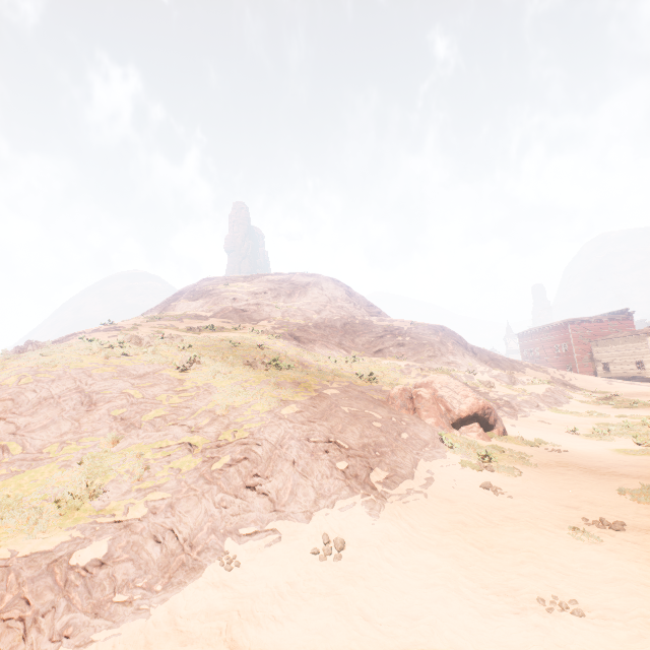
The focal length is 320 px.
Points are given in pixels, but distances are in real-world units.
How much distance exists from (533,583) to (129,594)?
6.94m

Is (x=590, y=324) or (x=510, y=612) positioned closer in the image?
(x=510, y=612)

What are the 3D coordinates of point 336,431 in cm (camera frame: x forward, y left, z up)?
(1073, -39, -350)

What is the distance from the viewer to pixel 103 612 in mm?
5105

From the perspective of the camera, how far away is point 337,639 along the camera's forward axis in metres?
4.75

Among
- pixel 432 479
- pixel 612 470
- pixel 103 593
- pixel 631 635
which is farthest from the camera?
pixel 612 470

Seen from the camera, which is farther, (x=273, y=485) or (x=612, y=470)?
(x=612, y=470)

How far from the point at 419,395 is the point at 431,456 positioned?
398cm

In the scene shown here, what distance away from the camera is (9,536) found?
573 cm

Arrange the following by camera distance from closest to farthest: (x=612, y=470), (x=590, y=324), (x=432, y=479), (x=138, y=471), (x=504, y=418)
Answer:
(x=138, y=471) → (x=432, y=479) → (x=612, y=470) → (x=504, y=418) → (x=590, y=324)

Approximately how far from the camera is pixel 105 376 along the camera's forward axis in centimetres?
1144

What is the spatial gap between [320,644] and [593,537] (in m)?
6.26

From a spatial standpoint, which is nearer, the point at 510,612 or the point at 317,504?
the point at 510,612

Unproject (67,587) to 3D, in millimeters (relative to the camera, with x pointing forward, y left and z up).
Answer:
(5199, 4119, -4200)

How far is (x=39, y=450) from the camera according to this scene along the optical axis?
8164 mm

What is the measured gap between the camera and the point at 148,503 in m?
6.97

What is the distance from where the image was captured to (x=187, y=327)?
27.4m

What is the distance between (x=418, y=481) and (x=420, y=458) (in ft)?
5.01

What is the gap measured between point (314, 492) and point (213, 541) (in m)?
2.61

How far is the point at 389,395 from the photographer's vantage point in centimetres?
1502

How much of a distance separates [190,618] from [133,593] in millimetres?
1133

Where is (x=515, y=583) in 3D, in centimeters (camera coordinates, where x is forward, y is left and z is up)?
(575, -337, -458)

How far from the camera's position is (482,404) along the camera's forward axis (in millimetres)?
14641
